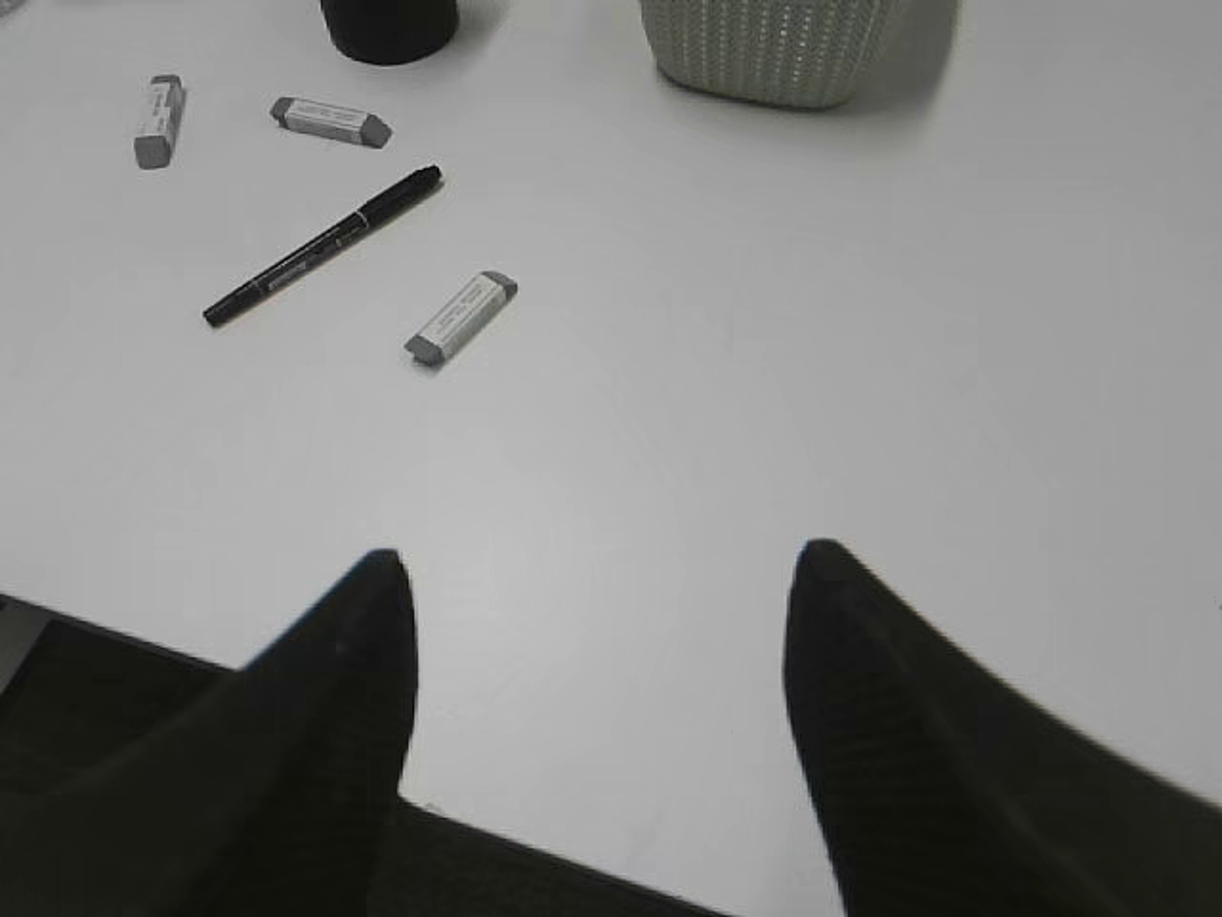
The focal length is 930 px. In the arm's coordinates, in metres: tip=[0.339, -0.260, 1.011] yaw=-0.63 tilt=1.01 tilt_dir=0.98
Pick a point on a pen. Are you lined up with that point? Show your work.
Pen: at (401, 195)
Going straight down, the gripper lands at: (640, 877)
Gap right in the image ≈ -0.109 m
Gap up in the image ≈ 0.316 m
Image right, in the arm's axes = (cos(yaw), sin(yaw)) = (cos(-0.63), sin(-0.63)) = (0.808, -0.589)
Image up, in the arm's axes = (-sin(yaw), cos(yaw)) = (0.589, 0.808)
Move = gap right × image right + gap up × image up = -0.109 × (0.808, -0.589) + 0.316 × (0.589, 0.808) = (0.098, 0.320) m
Target = tip + move = (0.339, -0.260) + (0.098, 0.320) = (0.437, 0.060) m
Length of the move = √(0.098² + 0.320²) = 0.335 m
Lined up (within 0.02 m)? 0.335 ≥ 0.02, so no
